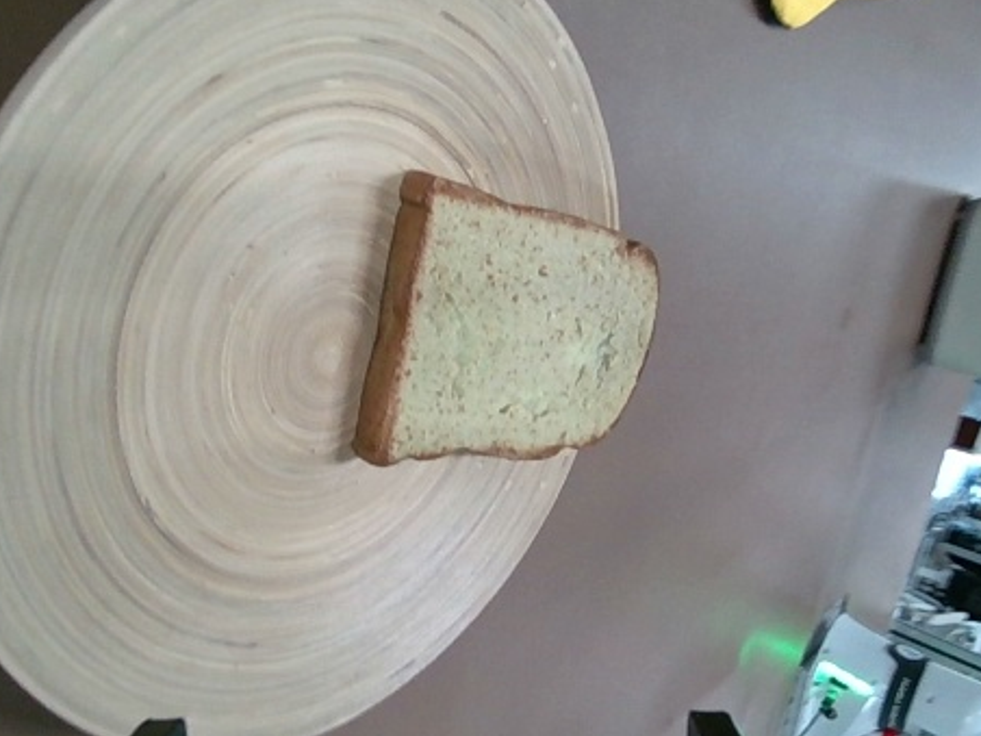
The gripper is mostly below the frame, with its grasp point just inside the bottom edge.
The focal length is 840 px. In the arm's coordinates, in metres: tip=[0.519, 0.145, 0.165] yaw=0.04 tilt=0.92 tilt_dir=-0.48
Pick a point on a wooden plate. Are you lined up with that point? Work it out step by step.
Wooden plate: pixel (163, 533)
Spot straight below the gripper: (89, 475)
Offset right in the image ≈ 0.020 m
Offset up in the image ≈ -0.035 m
Image right, in the arm's axes = (cos(yaw), sin(yaw)) = (cos(0.04), sin(0.04)) = (0.999, 0.040)
Image up, in the arm's axes = (-sin(yaw), cos(yaw)) = (-0.040, 0.999)
Move = offset right × image right + offset up × image up = 0.020 × (0.999, 0.040) + (-0.035) × (-0.040, 0.999) = (0.021, -0.034) m
Target = tip + move = (0.519, 0.145) + (0.021, -0.034) = (0.540, 0.111) m
Distance to move = √(0.021² + (-0.034)²) = 0.040 m
Lined up (within 0.02 m)? 0.040 ≥ 0.02, so no
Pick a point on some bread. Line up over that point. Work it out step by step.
Bread: pixel (519, 311)
Spot straight below the gripper: (89, 475)
Offset right in the image ≈ 0.179 m
Offset up in the image ≈ 0.001 m
Image right, in the arm's axes = (cos(yaw), sin(yaw)) = (cos(0.04), sin(0.04)) = (0.999, 0.040)
Image up, in the arm's axes = (-sin(yaw), cos(yaw)) = (-0.040, 0.999)
Move = offset right × image right + offset up × image up = 0.179 × (0.999, 0.040) + 0.001 × (-0.040, 0.999) = (0.179, 0.008) m
Target = tip + move = (0.519, 0.145) + (0.179, 0.008) = (0.698, 0.153) m
Distance to move = √(0.179² + 0.008²) = 0.179 m
Lined up before the move (within 0.02 m)? 0.179 ≥ 0.02, so no
